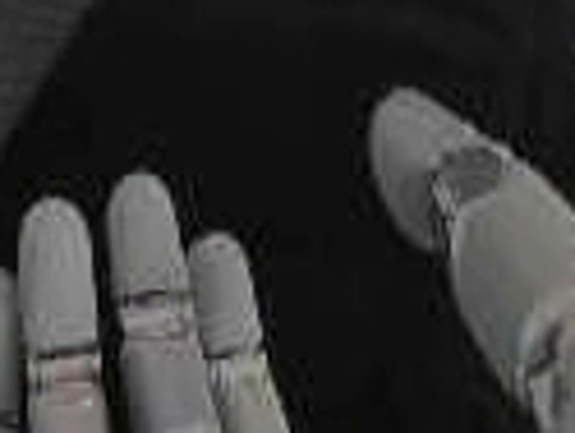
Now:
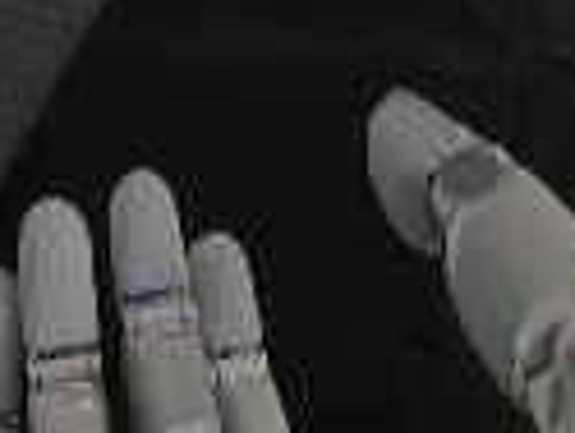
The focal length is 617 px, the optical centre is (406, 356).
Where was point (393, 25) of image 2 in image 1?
[405, 9]
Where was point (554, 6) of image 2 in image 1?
[566, 1]
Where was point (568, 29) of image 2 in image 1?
out of view
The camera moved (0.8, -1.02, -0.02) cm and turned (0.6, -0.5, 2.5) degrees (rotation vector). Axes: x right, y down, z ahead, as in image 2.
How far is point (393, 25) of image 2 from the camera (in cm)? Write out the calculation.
Same point in image 1: (405, 9)
Lens distortion: too large to triangulate
Depth ≈ 87.2 cm
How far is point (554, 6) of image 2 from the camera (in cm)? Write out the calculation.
Same point in image 1: (566, 1)
Lens distortion: too large to triangulate
Depth ≈ 100.6 cm
